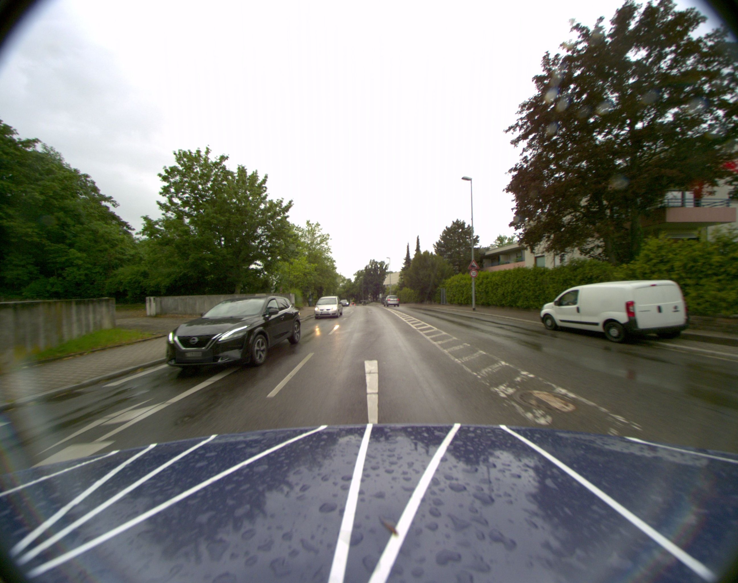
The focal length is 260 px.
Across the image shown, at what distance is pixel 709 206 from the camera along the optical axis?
16.0 metres

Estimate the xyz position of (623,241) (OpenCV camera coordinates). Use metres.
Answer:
(14.03, -2.90, 14.35)

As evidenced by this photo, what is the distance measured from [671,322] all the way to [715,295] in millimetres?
2286

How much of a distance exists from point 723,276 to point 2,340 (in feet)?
59.6

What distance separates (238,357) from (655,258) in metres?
13.3

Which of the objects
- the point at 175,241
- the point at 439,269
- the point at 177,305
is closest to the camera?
the point at 177,305

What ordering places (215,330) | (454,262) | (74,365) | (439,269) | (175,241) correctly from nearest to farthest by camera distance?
(215,330) → (74,365) → (175,241) → (439,269) → (454,262)

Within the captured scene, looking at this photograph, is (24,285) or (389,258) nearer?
(24,285)

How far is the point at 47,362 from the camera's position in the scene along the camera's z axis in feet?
20.6

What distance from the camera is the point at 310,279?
46025mm

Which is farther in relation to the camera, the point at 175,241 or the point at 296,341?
the point at 175,241

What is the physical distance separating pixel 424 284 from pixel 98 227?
34684mm

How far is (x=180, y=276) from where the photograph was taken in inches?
909

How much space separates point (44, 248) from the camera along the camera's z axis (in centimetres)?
2226

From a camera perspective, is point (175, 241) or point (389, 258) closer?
point (175, 241)

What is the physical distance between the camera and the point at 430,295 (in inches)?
1565

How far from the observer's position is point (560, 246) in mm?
14151

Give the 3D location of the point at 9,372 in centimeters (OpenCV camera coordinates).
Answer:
(-772, 166, 554)

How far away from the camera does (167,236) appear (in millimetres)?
19945

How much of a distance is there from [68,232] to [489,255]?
169 ft

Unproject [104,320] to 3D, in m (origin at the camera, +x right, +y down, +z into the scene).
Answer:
(-9.85, 0.96, 9.61)

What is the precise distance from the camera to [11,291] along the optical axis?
69.4 feet

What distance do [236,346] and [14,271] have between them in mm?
29870
